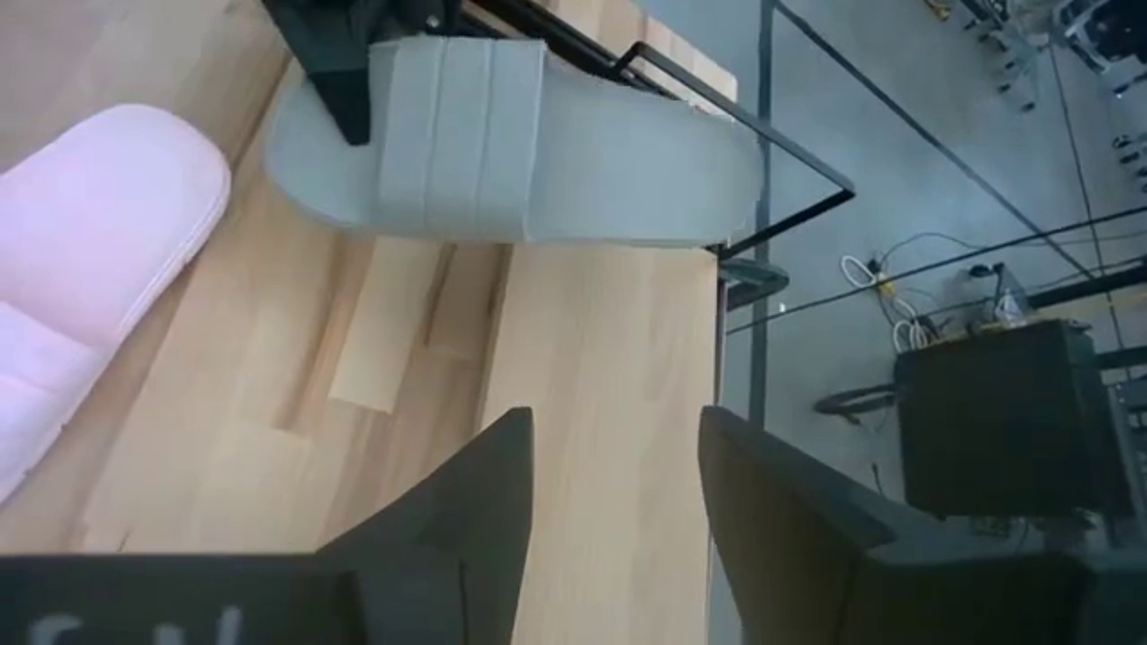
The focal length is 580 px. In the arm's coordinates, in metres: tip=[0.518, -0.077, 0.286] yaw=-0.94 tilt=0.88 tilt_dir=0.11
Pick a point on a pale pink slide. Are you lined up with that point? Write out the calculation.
Pale pink slide: at (113, 199)
Where the gripper would land if it went straight down: (329, 510)
Offset right in the picture ≈ -0.136 m
Offset up in the picture ≈ 0.145 m
Picture right, in the arm's axes = (cos(yaw), sin(yaw)) = (cos(-0.94), sin(-0.94)) = (0.590, -0.808)
Picture up, in the arm's axes = (-sin(yaw), cos(yaw)) = (0.808, 0.590)
Move = offset right * picture right + offset up * picture up = -0.136 * (0.590, -0.808) + 0.145 * (0.808, 0.590) = (0.037, 0.195) m
New position = tip + move = (0.518, -0.077) + (0.037, 0.195) = (0.555, 0.118) m
Length of the move = sqrt(0.037^2 + 0.195^2) = 0.198 m
Lined up (within 0.02 m)? 0.198 >= 0.02, so no
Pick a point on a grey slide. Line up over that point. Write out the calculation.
Grey slide: at (520, 153)
Where the gripper would land if it went straight down: (329, 510)
Offset right in the picture ≈ 0.032 m
Offset up in the picture ≈ 0.154 m
Picture right, in the arm's axes = (cos(yaw), sin(yaw)) = (cos(-0.94), sin(-0.94)) = (0.590, -0.808)
Picture up, in the arm's axes = (-sin(yaw), cos(yaw)) = (0.808, 0.590)
Move = offset right * picture right + offset up * picture up = 0.032 * (0.590, -0.808) + 0.154 * (0.808, 0.590) = (0.143, 0.065) m
New position = tip + move = (0.518, -0.077) + (0.143, 0.065) = (0.661, -0.012) m
Length of the move = sqrt(0.143^2 + 0.065^2) = 0.157 m
Lined up before the move (within 0.02 m)? 0.157 >= 0.02, so no
